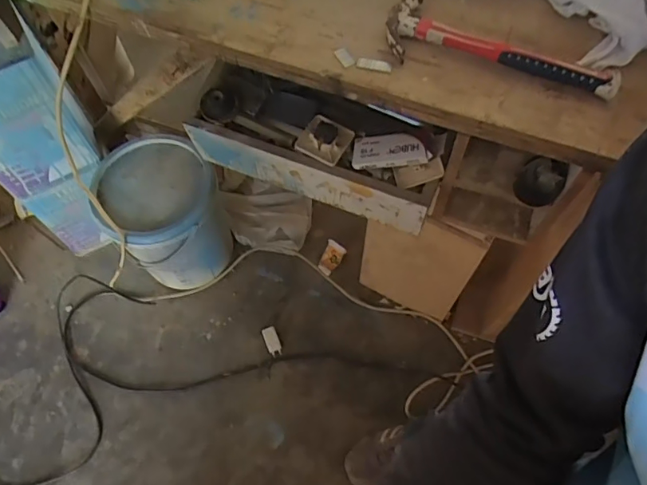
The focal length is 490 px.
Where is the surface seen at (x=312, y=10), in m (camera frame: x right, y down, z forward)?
(-0.017, -0.356, 0.754)

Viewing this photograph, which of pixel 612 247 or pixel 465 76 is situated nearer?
pixel 612 247

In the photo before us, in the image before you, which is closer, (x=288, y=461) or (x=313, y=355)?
(x=288, y=461)

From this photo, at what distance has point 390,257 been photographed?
127.1 centimetres

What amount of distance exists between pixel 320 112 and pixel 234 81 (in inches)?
7.85

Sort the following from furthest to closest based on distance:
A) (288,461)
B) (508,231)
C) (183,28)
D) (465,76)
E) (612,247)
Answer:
(288,461) > (508,231) > (183,28) > (465,76) > (612,247)

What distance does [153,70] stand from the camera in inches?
39.22

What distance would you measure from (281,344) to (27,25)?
3.324ft

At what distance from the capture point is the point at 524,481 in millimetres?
399

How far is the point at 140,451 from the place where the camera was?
121.2 cm

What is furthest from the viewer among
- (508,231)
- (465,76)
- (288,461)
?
(288,461)

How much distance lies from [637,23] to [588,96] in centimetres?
14.1

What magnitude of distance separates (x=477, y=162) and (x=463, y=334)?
66.5 cm

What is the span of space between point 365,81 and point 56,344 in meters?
1.17

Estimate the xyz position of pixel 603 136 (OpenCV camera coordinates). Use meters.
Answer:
(0.360, -0.136, 0.637)

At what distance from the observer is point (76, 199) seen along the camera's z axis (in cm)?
127.4

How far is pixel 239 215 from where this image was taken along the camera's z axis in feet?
5.00

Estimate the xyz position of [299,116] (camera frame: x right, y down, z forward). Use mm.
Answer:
(-44, -233, 906)

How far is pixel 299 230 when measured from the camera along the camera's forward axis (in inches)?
59.10

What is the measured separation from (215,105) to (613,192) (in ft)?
2.39

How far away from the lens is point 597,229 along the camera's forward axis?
0.28m

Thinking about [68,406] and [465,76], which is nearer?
[465,76]

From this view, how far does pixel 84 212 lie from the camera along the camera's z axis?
1.33m
